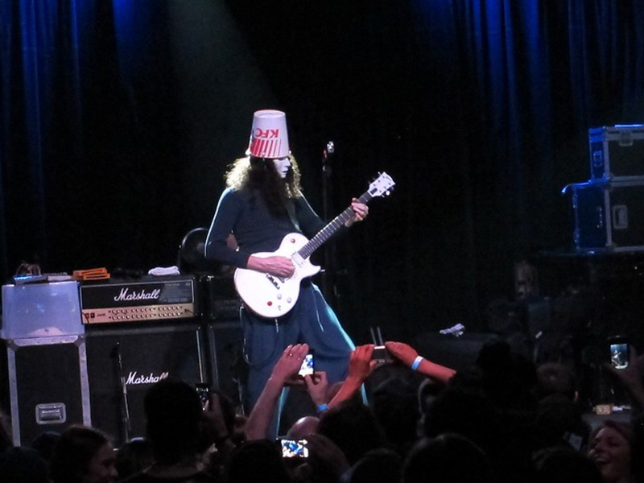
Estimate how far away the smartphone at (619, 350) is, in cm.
1160.2
